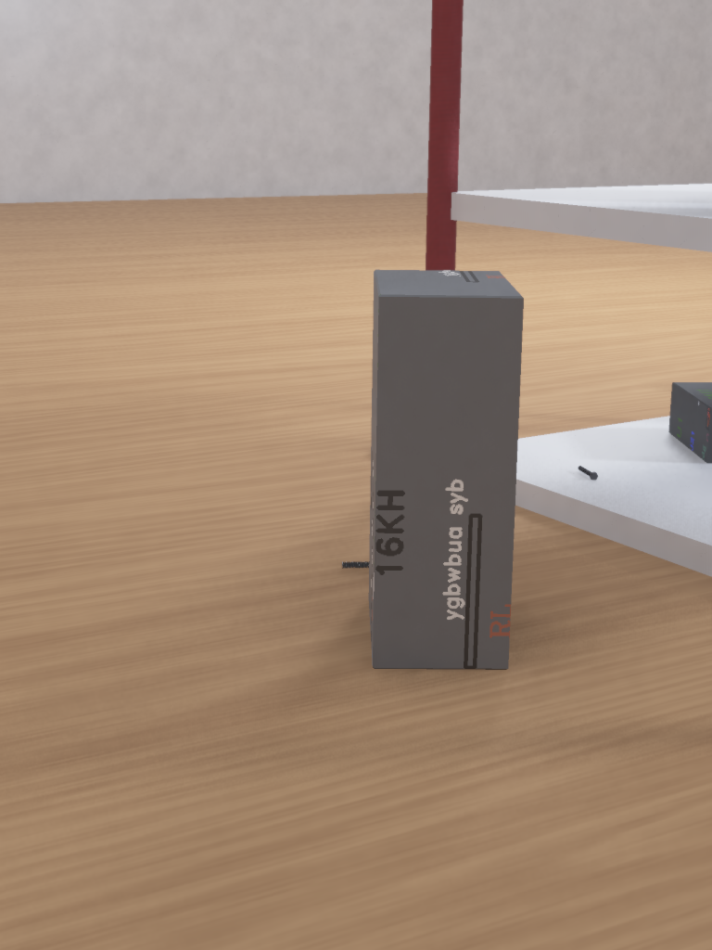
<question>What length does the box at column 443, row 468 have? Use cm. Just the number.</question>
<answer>18.3</answer>
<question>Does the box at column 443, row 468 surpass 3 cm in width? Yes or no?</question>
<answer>yes</answer>
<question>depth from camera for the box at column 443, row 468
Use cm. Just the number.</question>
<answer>62.4</answer>
